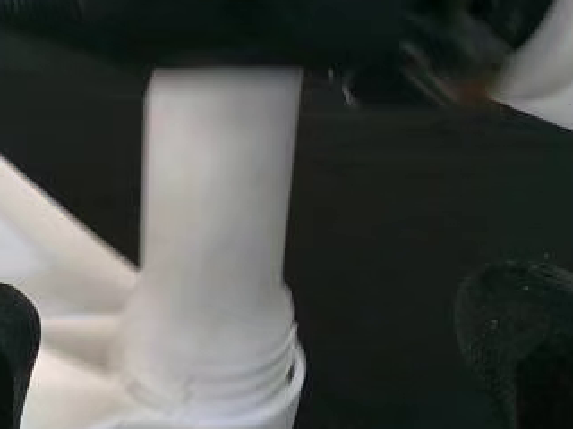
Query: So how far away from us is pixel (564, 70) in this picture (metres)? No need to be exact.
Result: 0.13 metres or so.
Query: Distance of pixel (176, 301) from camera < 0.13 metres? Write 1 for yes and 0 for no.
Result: 0
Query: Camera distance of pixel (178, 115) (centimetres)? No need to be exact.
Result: Roughly 18 centimetres from the viewpoint.
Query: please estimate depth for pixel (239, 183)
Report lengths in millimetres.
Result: 182 millimetres from the camera.
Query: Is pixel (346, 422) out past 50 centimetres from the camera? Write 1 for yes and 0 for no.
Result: 0
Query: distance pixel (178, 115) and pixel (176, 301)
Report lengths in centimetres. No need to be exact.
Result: About 5 centimetres, straight-line.
